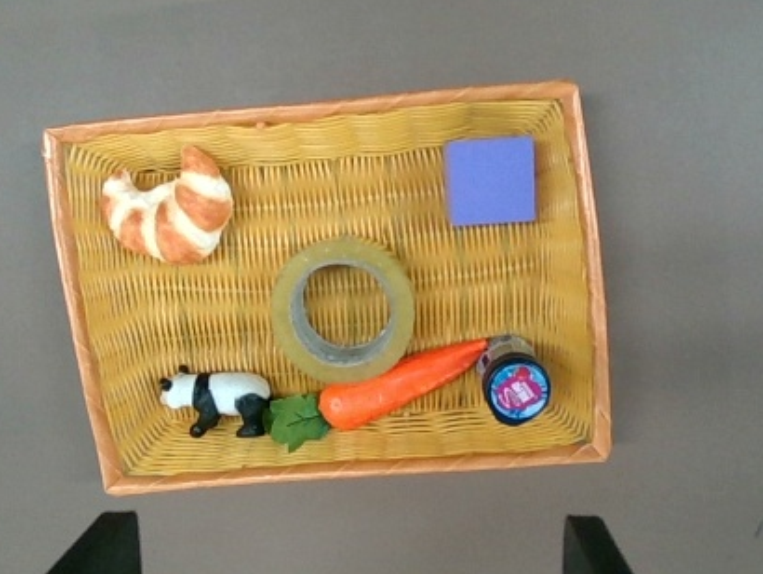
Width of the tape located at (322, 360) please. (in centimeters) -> 10.7
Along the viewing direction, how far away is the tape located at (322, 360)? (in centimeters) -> 55.6
